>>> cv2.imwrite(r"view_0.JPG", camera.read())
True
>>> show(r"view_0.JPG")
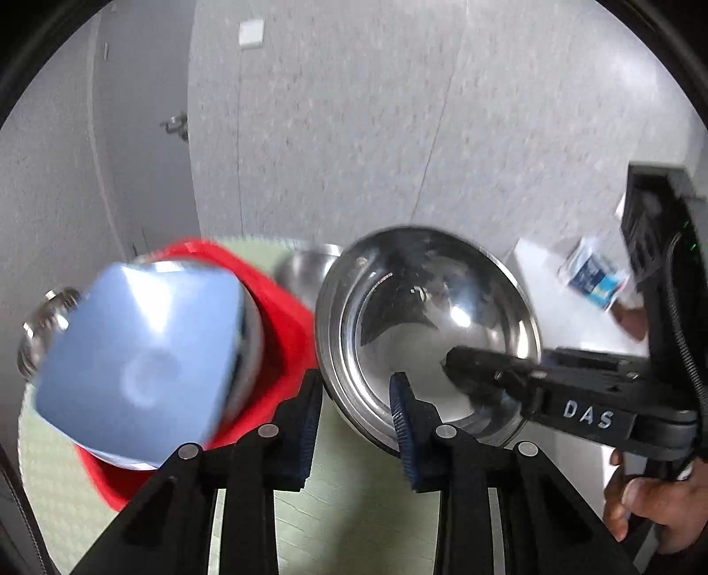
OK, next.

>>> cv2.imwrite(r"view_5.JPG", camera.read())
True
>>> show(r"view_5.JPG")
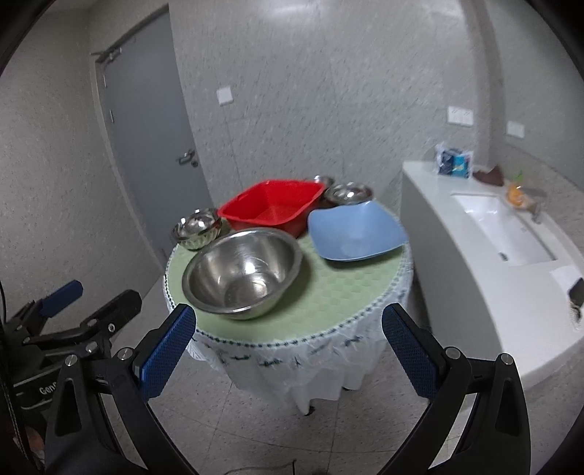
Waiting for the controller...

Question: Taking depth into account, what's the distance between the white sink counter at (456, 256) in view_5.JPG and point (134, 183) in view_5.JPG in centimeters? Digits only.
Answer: 210.7

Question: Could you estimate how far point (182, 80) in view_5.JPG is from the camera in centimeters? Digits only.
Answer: 99.6

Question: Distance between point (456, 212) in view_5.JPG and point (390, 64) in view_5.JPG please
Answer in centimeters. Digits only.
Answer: 79.1

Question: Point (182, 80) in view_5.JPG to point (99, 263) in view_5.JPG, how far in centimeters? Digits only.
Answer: 145.9

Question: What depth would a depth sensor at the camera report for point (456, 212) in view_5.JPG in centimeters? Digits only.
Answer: 63.0

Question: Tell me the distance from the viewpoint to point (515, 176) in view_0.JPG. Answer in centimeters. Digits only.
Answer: 60.4

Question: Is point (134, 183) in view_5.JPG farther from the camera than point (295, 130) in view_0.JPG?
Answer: Yes.

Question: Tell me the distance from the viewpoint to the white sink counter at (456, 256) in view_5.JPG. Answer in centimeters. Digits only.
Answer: 50.6

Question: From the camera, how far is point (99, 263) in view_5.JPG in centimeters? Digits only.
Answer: 130.3

